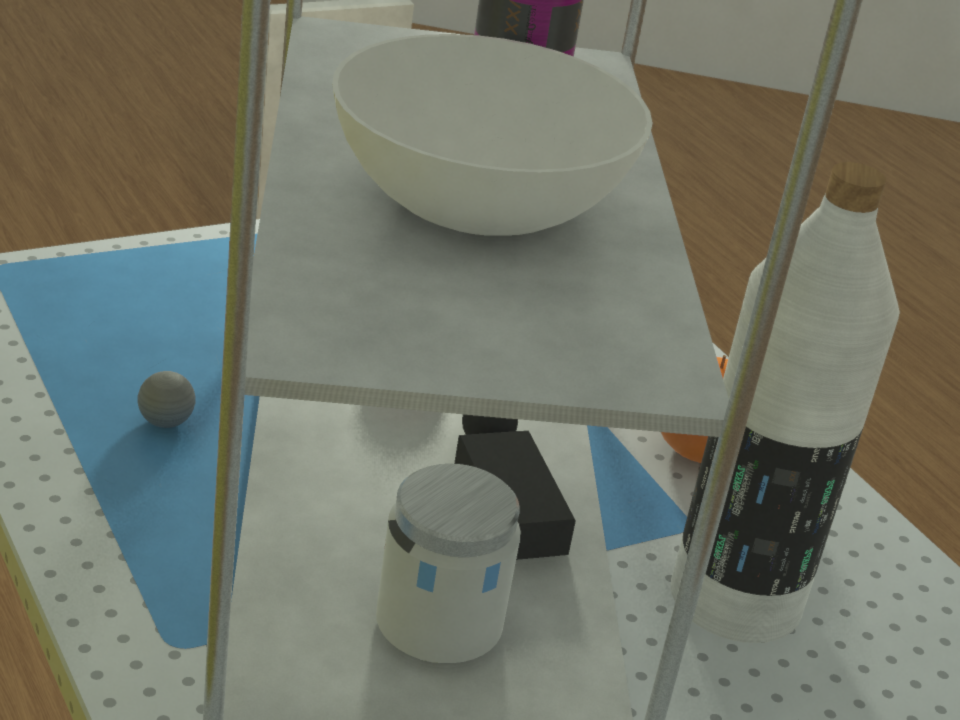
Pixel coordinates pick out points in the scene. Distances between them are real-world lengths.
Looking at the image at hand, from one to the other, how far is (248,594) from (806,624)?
360 mm

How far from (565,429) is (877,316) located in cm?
32.4

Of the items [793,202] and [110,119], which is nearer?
[793,202]

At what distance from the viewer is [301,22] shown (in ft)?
3.670

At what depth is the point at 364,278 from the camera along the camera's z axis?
838 mm

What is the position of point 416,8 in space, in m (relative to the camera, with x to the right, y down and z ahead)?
(-0.160, -0.886, 4.052)

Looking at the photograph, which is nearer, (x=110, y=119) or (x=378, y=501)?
(x=378, y=501)

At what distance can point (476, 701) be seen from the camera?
93.2 cm

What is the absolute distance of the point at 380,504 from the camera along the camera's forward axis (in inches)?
42.22

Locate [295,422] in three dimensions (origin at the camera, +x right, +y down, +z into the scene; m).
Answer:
(-0.131, 0.044, 1.137)

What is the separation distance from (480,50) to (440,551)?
0.301 m

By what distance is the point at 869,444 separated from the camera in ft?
8.999

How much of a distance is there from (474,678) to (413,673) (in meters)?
0.036

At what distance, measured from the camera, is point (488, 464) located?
1075 mm

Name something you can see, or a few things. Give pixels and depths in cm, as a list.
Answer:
- box (530,486): 106.0 cm
- jar (448,563): 90.7 cm

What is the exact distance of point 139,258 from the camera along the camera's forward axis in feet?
4.315

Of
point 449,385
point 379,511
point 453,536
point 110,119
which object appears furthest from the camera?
point 110,119

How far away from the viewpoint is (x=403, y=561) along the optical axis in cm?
91.9
